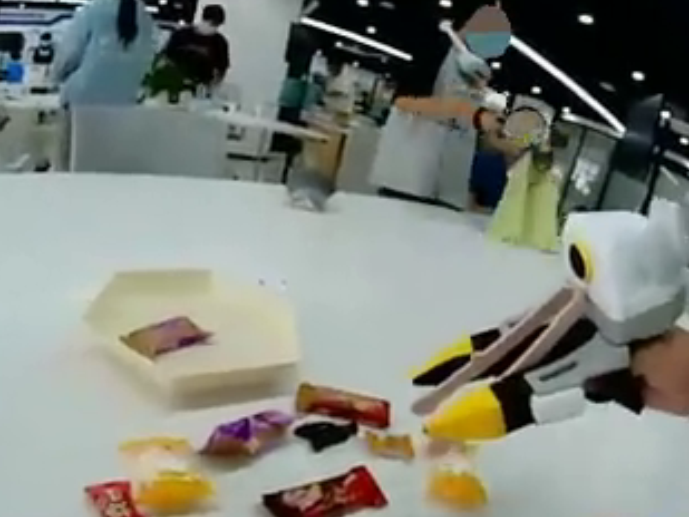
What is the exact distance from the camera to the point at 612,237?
246 mm

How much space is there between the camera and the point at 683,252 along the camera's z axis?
0.708 feet

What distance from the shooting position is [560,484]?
410mm

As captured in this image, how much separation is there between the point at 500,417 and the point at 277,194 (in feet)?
3.789

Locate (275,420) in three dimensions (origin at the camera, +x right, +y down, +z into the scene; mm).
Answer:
(-53, 126, 351)

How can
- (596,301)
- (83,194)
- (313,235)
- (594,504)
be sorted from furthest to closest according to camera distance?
(313,235) → (83,194) → (594,504) → (596,301)

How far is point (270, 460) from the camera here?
0.334 meters

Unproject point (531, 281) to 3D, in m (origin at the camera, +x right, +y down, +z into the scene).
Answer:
(0.547, 0.055, 1.304)

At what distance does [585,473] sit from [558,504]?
0.092m

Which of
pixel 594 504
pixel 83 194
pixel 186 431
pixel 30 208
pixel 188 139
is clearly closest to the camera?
pixel 186 431

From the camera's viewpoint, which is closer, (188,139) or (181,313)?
(181,313)

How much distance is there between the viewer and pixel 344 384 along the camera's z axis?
47.6 cm

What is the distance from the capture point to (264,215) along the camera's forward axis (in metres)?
1.058

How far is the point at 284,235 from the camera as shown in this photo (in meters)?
0.950

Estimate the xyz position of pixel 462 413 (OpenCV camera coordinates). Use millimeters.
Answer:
(69, 86, 253)

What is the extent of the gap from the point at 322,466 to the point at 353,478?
0.030 metres

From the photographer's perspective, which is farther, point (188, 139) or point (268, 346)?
point (188, 139)

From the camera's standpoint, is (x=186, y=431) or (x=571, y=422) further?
(x=571, y=422)

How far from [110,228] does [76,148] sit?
0.434 meters

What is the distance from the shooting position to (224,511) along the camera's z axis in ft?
0.885

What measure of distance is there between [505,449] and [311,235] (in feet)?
2.163

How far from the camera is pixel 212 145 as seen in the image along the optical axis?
1.301 m

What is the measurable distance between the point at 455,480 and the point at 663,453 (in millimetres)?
432
